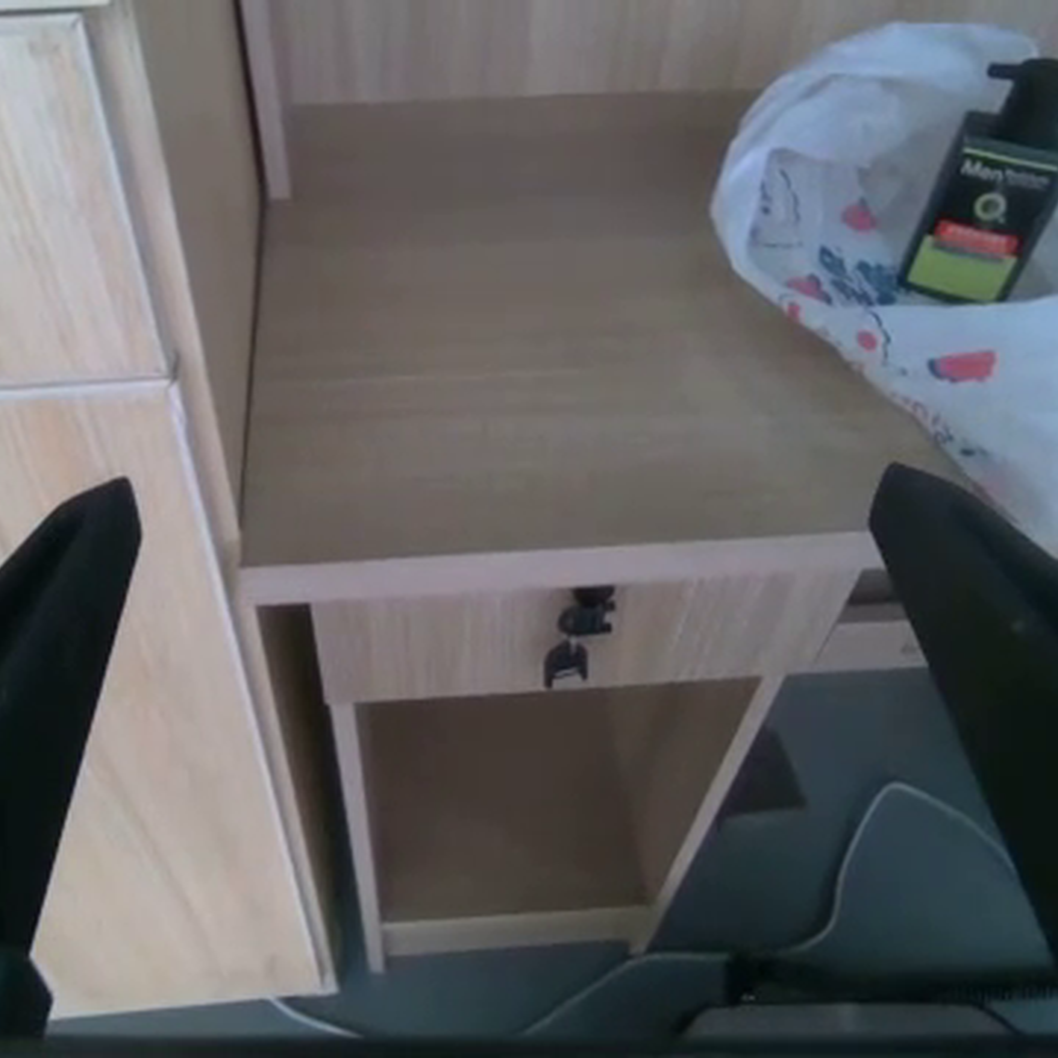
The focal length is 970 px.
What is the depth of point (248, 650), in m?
0.512
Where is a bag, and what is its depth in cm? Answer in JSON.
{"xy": [1047, 380], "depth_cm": 42.6}
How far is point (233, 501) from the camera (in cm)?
45.7
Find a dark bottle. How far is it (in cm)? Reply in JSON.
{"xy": [1009, 166], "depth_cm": 52.6}
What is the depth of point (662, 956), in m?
1.035
